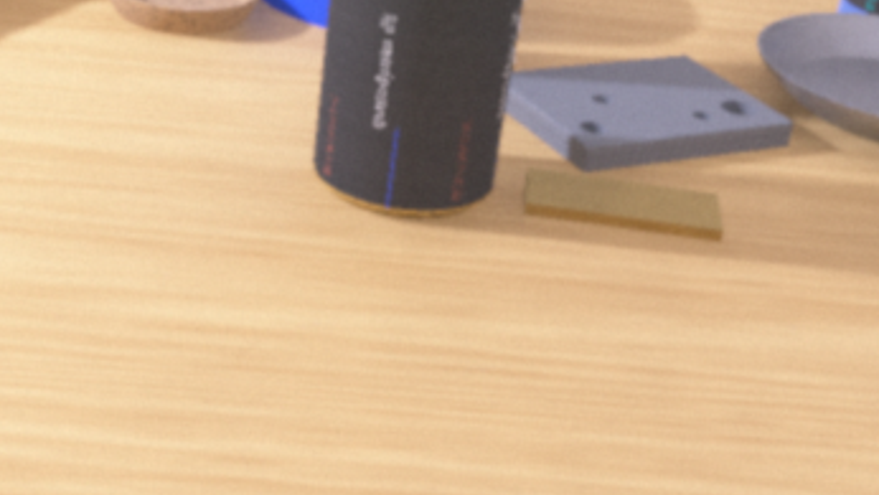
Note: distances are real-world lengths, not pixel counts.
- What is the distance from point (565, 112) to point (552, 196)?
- 0.066 metres
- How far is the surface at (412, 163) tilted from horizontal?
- 90°
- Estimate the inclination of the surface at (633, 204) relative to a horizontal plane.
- 1°
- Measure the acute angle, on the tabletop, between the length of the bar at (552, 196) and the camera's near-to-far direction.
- 90°
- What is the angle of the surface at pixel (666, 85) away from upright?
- 90°
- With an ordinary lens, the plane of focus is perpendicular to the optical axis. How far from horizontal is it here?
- 63°
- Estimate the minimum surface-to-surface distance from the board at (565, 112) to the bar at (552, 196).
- 0.013 metres
